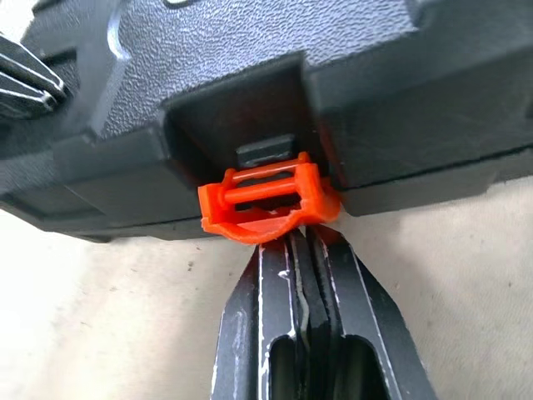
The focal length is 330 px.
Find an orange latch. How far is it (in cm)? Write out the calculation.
Location: (256, 225)
Opposite edges: (202, 216), (329, 186)
Size in pixels = √((329 − 202)² + (216 − 186)²) = 130 px
True size ≈ 3.1 cm
Depth = focal length × true size ÷ size in pixels = 330 × 3.1 ÷ 130 = 7.9 cm
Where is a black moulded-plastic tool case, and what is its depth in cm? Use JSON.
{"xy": [405, 95], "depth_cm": 5.8}
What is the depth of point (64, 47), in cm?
11.3
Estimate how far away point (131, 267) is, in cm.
14.1
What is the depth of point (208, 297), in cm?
11.8
